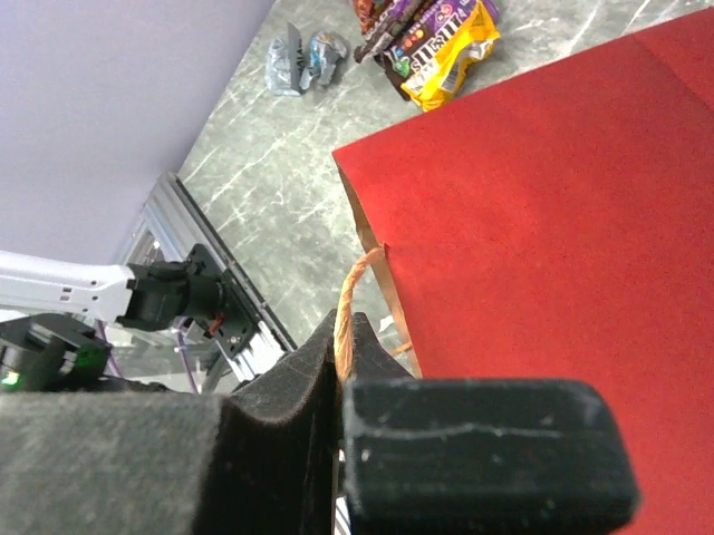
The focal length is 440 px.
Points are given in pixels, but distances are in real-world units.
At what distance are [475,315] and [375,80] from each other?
443mm

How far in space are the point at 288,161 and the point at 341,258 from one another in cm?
18.0

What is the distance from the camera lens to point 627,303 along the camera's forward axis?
190 mm

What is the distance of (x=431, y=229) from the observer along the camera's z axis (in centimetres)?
21.8

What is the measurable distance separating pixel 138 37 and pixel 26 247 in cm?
40.4

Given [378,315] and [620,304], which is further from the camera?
[378,315]

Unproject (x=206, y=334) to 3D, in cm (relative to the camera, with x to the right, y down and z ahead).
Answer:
(-23.7, 10.5, 65.3)

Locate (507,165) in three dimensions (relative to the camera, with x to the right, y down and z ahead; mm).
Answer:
(75, -52, 230)

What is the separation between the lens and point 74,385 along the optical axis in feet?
1.007

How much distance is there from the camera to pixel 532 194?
22.1 cm

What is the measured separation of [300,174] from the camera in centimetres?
61.1

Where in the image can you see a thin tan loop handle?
[345,318]

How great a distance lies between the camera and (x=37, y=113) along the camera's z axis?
0.623 metres

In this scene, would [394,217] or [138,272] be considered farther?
[138,272]

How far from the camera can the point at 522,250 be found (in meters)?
0.208

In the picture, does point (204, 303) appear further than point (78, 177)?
No

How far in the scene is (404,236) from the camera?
21.7 centimetres

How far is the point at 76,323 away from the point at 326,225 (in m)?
0.309
